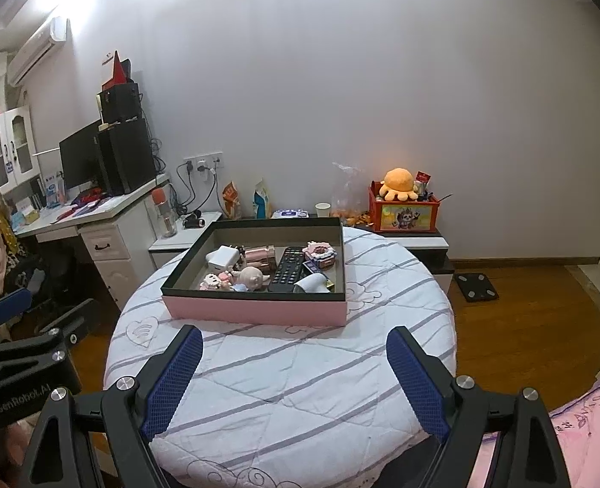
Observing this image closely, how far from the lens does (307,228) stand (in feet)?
1.778

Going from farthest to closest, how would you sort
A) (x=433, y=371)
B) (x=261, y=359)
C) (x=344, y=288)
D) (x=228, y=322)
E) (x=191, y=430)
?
(x=228, y=322) > (x=344, y=288) > (x=261, y=359) > (x=191, y=430) > (x=433, y=371)

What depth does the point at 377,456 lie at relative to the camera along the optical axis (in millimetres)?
193

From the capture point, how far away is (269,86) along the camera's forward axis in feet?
3.723

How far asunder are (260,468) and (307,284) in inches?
9.46

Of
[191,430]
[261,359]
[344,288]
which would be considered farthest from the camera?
[344,288]

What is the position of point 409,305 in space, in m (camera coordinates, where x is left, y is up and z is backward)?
(-0.168, -0.092, -0.370)

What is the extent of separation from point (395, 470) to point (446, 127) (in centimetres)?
144.6

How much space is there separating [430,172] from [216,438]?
144.6 centimetres

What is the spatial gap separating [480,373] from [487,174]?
1082 mm

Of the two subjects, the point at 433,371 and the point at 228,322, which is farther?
the point at 228,322

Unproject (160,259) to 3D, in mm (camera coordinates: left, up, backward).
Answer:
(719, -72, -1226)

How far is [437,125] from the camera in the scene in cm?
114.2

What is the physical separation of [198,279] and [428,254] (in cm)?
102.4

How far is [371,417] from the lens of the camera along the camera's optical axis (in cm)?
22.8

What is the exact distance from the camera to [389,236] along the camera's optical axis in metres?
1.180

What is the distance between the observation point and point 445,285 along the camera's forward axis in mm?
1162

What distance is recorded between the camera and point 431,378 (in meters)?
0.072

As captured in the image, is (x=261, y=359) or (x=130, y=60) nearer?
(x=261, y=359)

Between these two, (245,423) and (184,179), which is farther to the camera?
(184,179)

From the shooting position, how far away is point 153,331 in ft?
1.168

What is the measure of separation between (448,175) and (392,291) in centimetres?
118.3

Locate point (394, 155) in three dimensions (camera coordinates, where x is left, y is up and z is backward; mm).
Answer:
(-485, 462, -1247)
